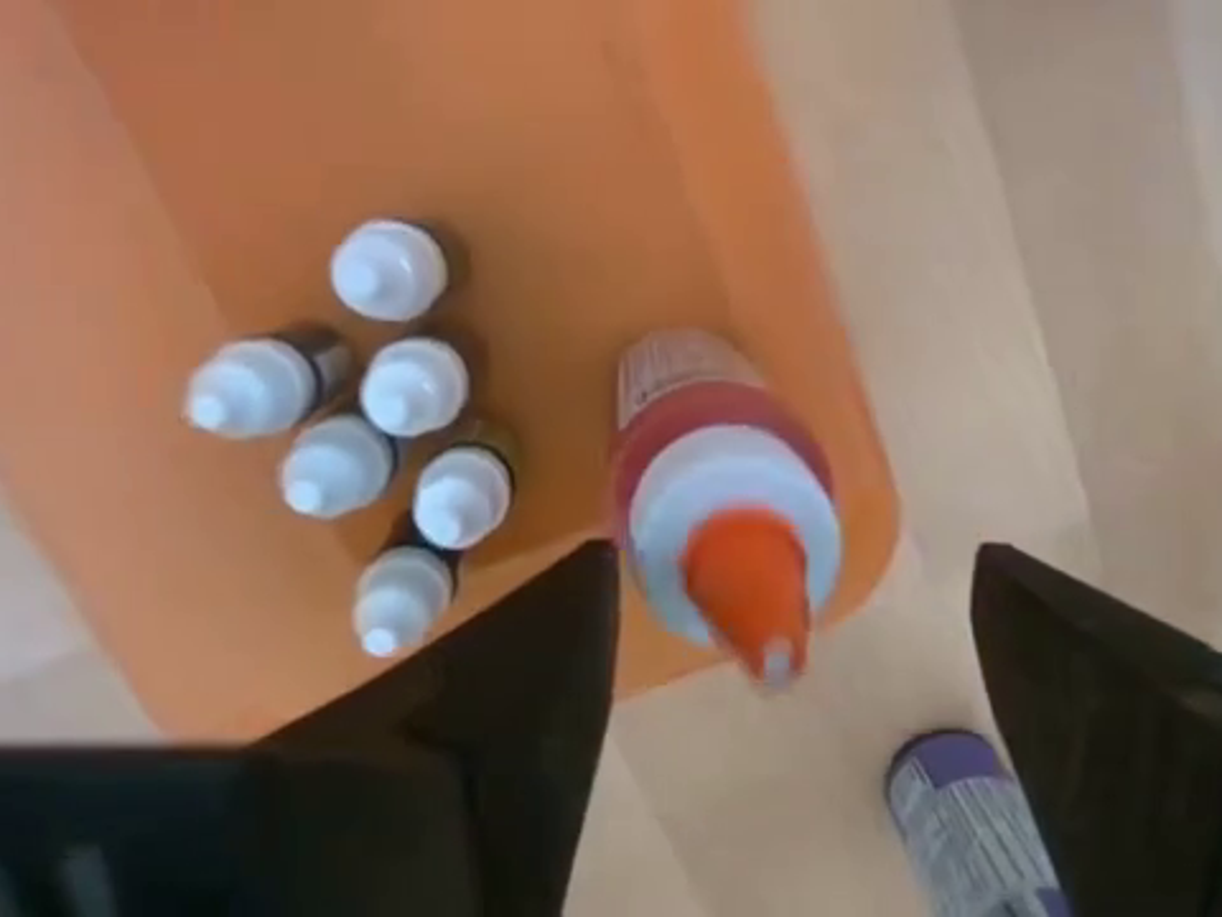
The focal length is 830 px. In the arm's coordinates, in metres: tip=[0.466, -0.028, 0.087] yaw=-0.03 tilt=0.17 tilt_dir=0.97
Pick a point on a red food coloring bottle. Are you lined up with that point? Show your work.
Red food coloring bottle: pixel (709, 497)
Spot straight below the gripper: (737, 453)
Offset right in the picture ≈ -0.014 m
Offset up in the picture ≈ 0.017 m, after correcting for the viewing angle (in raw pixels, the point is below the landing spot)
Picture right, in the arm's axes = (cos(yaw), sin(yaw)) = (cos(-0.03), sin(-0.03)) = (1.000, -0.030)
Picture up, in the arm's axes = (-sin(yaw), cos(yaw)) = (0.030, 1.000)
Move = offset right × picture right + offset up × picture up = -0.014 × (1.000, -0.030) + 0.017 × (0.030, 1.000) = (-0.013, 0.017) m
Goal = tip + move = (0.466, -0.028) + (-0.013, 0.017) = (0.453, -0.011) m
Length of the move = √((-0.013)² + 0.017²) = 0.021 m
Lined up (within 0.02 m)? 0.021 ≥ 0.02, so no
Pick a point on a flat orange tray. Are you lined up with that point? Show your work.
Flat orange tray: pixel (217, 177)
Spot straight below the gripper: (737, 453)
Offset right in the picture ≈ -0.110 m
Offset up in the picture ≈ 0.062 m
Picture right, in the arm's axes = (cos(yaw), sin(yaw)) = (cos(-0.03), sin(-0.03)) = (1.000, -0.030)
Picture up, in the arm's axes = (-sin(yaw), cos(yaw)) = (0.030, 1.000)
Move = offset right × picture right + offset up × picture up = -0.110 × (1.000, -0.030) + 0.062 × (0.030, 1.000) = (-0.108, 0.065) m
Goal = tip + move = (0.466, -0.028) + (-0.108, 0.065) = (0.358, 0.037) m
Length of the move = √((-0.108)² + 0.065²) = 0.126 m
Lined up (within 0.02 m)? 0.126 ≥ 0.02, so no
